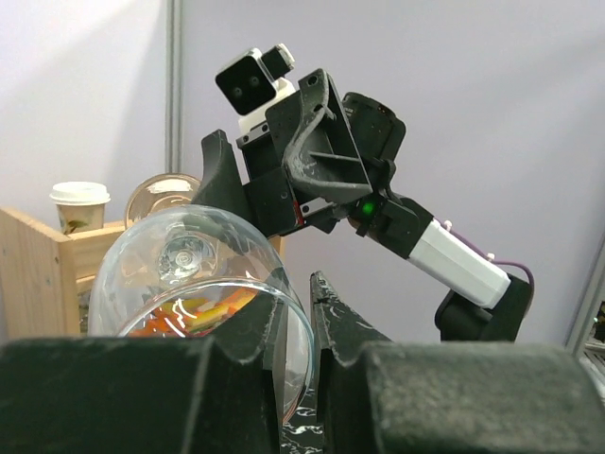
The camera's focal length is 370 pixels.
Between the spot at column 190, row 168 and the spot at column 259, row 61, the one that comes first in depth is the spot at column 259, row 61.
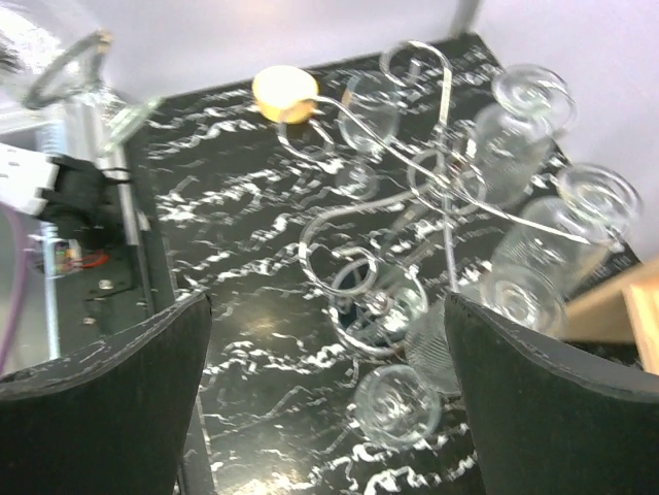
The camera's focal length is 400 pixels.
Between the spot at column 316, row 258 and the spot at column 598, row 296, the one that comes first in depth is the spot at column 598, row 296.
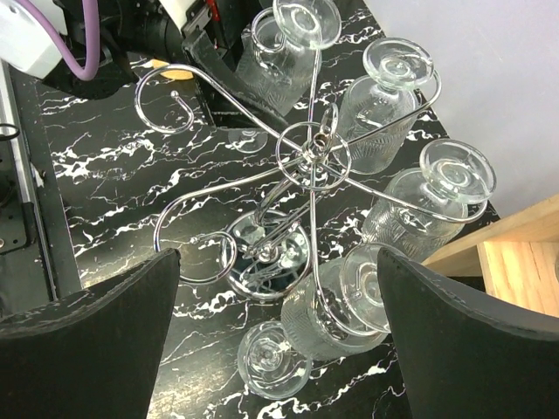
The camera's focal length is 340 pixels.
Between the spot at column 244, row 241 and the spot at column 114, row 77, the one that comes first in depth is the spot at column 114, row 77.
